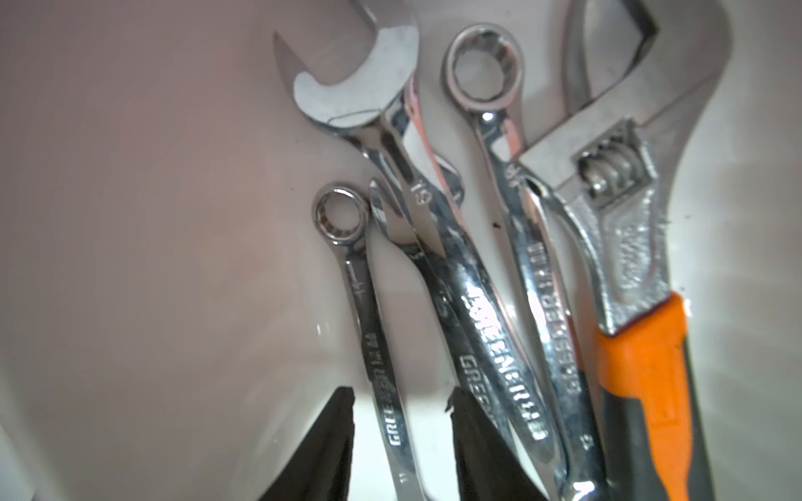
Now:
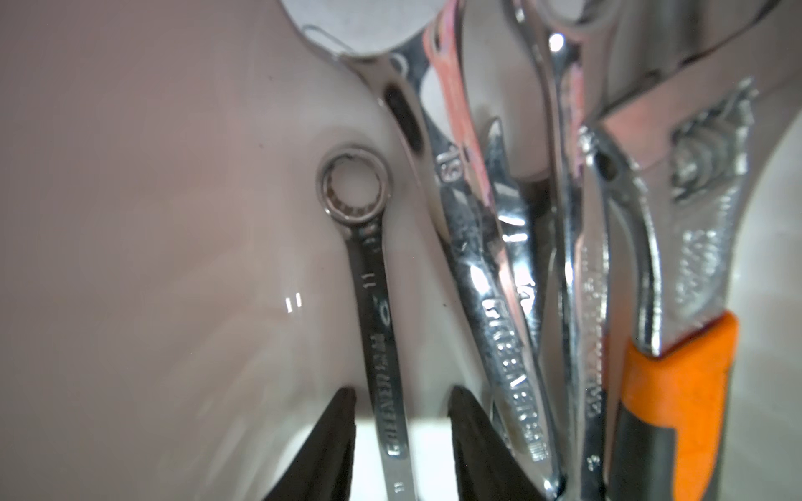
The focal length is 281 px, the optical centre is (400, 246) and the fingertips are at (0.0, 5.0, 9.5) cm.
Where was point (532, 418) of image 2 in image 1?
[526, 397]
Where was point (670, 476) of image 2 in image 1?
[647, 442]
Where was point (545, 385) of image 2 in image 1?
[533, 366]
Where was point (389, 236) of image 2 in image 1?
[373, 251]
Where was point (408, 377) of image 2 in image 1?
[407, 371]
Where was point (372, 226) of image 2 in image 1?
[358, 244]
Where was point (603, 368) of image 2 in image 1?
[573, 348]
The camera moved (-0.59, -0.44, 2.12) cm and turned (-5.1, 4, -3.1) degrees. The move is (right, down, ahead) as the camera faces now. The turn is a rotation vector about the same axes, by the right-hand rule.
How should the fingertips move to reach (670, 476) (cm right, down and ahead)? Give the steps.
Match in image 1: (647, 442)
Lens distortion: small
Without the rotation = (647, 442) rotated by (5.1, -4, 3.1) degrees = (593, 409)
Shift in x = 593 − 670 = -77 px
Pixels from centre = 593 − 400 = 193 px
Depth = (focal length × move right − pixels from centre × move ahead) / shift = (281 × (-0.59) − 193 × 2.12) / (-77) = (-165.79 − 409.16) / (-77) = -574.95 / (-77) = 7.5 cm
Right of the camera ≈ 7.2 cm
Down from the camera ≈ 5.8 cm
Offset = (right, down, depth) − fingertips = (7.2, 5.8, 7.5) − (0.0, 5.0, 9.5) = (7.2, 0.8, -2.0) cm
Is that point where the fingertips would close? no
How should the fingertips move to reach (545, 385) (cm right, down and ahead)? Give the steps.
Match in image 1: (533, 366)
Lens distortion: small
Without the rotation = (533, 366) rotated by (5.1, -4, 3.1) degrees = (500, 341)
Shift in x = 500 − 545 = -45 px
Pixels from centre = 500 − 400 = 100 px
Depth = (focal length × move right − pixels from centre × move ahead) / shift = (281 × (-0.59) − 100 × 2.12) / (-45) = (-165.79 − 212) / (-45) = -377.79 / (-45) = 8.4 cm
Right of the camera ≈ 4.3 cm
Down from the camera ≈ 3.9 cm
Offset = (right, down, depth) − fingertips = (4.3, 3.9, 8.4) − (0.0, 5.0, 9.5) = (4.3, -1.1, -1.1) cm
Is that point where the fingertips would close? maybe
